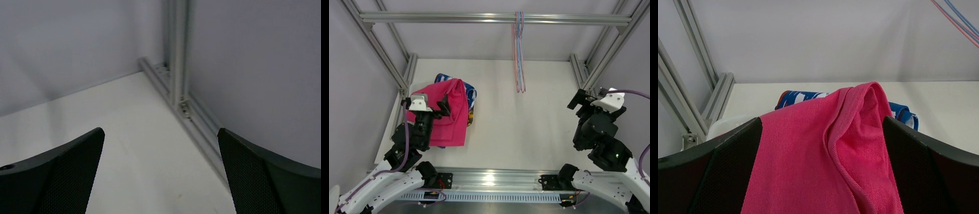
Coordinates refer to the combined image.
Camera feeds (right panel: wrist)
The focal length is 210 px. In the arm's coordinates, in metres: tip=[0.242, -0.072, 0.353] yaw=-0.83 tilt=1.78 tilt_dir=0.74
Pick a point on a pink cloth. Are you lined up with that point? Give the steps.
Pink cloth: at (822, 153)
Spot straight below the gripper: (822, 203)
Offset right in the picture ≈ 0.001 m
Offset up in the picture ≈ 0.051 m
Picture right, in the arm's axes = (cos(yaw), sin(yaw)) = (cos(-0.83), sin(-0.83)) = (0.675, -0.738)
Picture up, in the arm's axes = (-sin(yaw), cos(yaw)) = (0.738, 0.675)
Move = offset right × picture right + offset up × picture up = 0.001 × (0.675, -0.738) + 0.051 × (0.738, 0.675) = (0.038, 0.034) m
New position = tip + move = (0.242, -0.072) + (0.038, 0.034) = (0.280, -0.038) m
Length of the move = √(0.038² + 0.034²) = 0.051 m
Lined up (within 0.02 m)? 0.051 ≥ 0.02, so no
